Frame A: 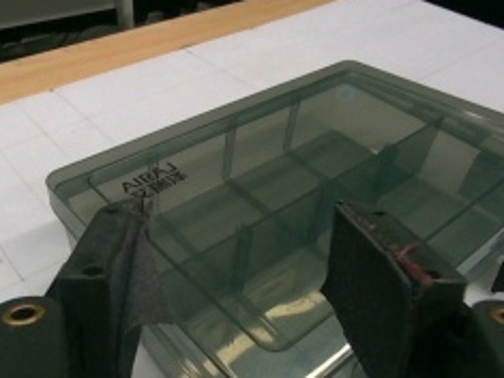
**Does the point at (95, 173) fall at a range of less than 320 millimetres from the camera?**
yep

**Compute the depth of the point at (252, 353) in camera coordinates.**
182 millimetres

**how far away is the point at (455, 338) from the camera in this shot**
74 millimetres

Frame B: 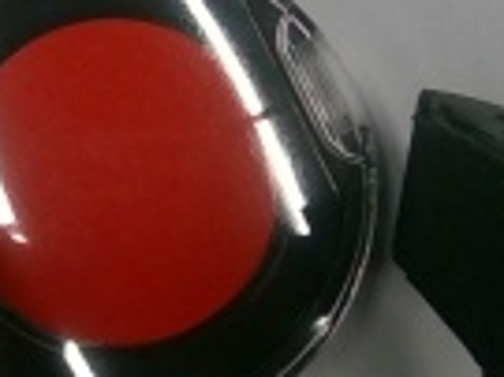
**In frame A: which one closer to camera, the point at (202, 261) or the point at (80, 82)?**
the point at (202, 261)

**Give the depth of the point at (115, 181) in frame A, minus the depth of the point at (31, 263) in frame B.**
102 millimetres

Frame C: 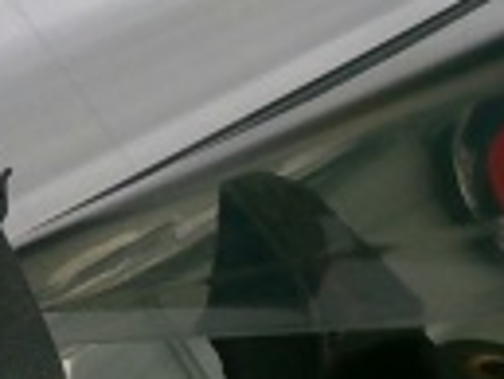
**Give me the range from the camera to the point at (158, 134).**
217 millimetres

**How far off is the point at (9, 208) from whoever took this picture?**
194 millimetres

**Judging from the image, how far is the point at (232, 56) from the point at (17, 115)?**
63 millimetres

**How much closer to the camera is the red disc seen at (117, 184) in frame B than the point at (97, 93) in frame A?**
224 millimetres

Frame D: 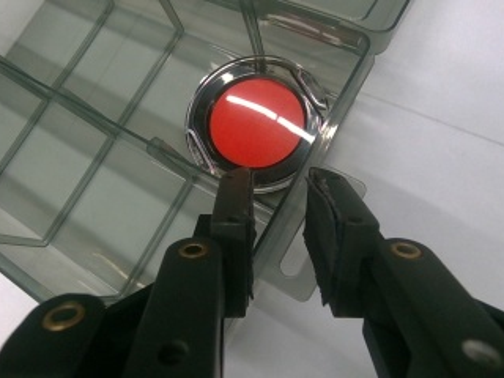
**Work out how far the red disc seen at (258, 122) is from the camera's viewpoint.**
142 millimetres

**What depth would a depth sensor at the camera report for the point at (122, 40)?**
180 millimetres

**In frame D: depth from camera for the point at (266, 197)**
136 millimetres

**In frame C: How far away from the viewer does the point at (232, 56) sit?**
236 millimetres

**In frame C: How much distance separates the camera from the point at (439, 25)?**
268 millimetres

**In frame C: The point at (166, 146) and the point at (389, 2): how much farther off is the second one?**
48 millimetres

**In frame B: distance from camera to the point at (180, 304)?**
99 millimetres

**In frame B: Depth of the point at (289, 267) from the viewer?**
101 millimetres

